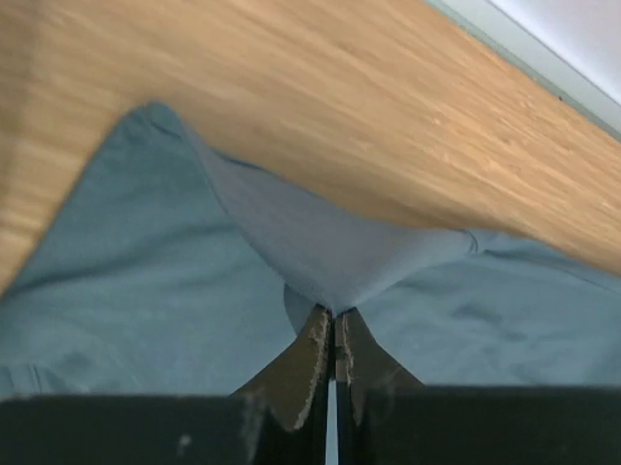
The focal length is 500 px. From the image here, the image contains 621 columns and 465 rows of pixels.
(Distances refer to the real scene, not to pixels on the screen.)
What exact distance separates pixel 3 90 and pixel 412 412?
26.6cm

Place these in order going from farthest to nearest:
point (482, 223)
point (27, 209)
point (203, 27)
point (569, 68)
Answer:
point (569, 68)
point (482, 223)
point (203, 27)
point (27, 209)

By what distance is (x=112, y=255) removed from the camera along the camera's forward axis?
0.886 feet

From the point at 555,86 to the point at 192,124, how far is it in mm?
298

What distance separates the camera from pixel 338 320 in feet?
0.40

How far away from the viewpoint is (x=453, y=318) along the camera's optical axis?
0.38 metres

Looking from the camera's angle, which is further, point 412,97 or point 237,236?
point 412,97

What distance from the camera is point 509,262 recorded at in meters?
0.39

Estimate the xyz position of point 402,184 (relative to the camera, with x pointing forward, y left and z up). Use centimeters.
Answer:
(34.0, -6.3, 3.3)

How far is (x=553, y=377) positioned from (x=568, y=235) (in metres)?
0.13

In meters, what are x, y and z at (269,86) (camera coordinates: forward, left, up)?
(0.290, 0.023, 0.084)

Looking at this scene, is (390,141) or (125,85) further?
(390,141)

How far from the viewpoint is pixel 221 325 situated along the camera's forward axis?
30.3 centimetres

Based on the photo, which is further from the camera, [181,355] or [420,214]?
[420,214]

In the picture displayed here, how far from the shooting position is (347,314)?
12.7 cm

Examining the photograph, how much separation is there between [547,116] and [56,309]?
1.213ft

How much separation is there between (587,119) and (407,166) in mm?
200

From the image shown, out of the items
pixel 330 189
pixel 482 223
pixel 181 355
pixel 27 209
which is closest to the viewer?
pixel 27 209

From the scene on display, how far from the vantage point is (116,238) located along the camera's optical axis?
27.0 cm

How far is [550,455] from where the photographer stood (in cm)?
3.0

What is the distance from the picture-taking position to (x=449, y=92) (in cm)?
34.5

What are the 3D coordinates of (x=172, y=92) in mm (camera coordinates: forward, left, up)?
(269, 73, 74)

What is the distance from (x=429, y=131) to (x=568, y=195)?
0.16 meters
